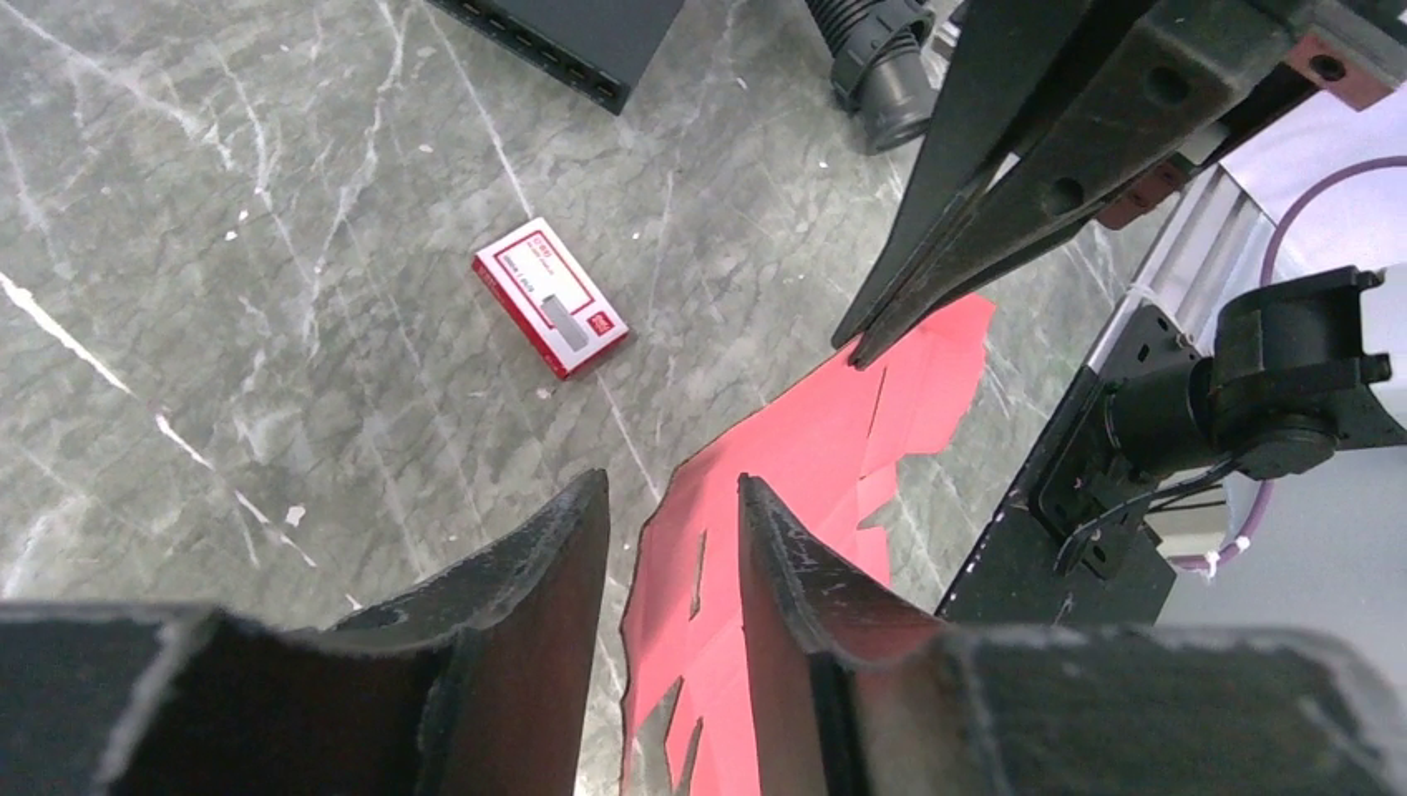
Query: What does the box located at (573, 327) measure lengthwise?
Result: 6.9cm
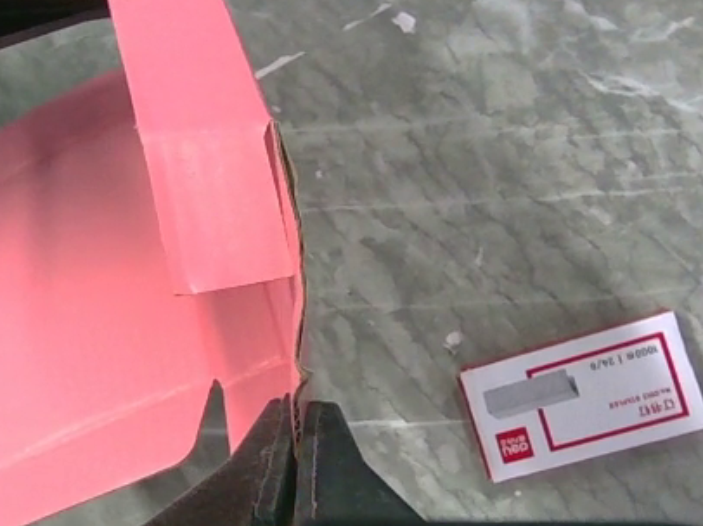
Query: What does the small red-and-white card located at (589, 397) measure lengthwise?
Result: 6.8cm
